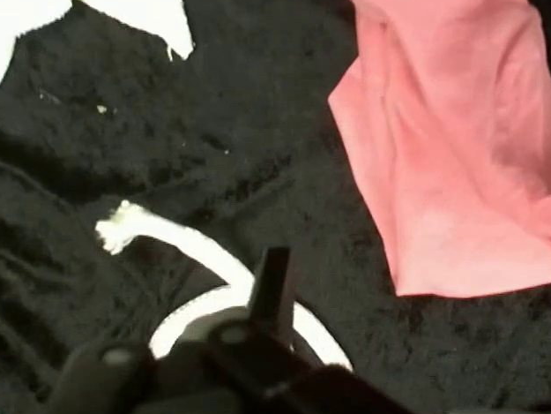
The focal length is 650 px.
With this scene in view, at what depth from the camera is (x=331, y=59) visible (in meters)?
0.34

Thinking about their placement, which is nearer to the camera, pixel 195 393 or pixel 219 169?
pixel 195 393

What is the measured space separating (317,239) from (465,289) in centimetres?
9.1

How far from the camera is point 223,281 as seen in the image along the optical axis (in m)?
0.41

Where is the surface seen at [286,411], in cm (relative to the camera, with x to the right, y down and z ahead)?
(0.2, 2.9, 9.2)

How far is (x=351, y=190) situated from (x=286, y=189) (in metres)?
0.04

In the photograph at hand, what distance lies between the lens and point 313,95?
1.163 ft

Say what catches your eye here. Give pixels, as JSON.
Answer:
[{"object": "rope", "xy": [191, 246]}]

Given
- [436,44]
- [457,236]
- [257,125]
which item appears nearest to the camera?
[436,44]

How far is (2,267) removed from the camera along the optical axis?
1.418 feet

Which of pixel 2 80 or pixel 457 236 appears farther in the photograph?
pixel 2 80

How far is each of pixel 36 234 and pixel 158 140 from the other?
0.10m

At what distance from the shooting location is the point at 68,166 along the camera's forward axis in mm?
397

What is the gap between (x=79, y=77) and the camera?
1.230 feet

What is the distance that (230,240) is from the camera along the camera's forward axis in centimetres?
39.9

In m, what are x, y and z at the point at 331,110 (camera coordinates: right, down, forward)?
(0.031, -0.053, 0.355)

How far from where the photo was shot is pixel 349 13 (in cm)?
33.3

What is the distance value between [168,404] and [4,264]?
1.156 ft
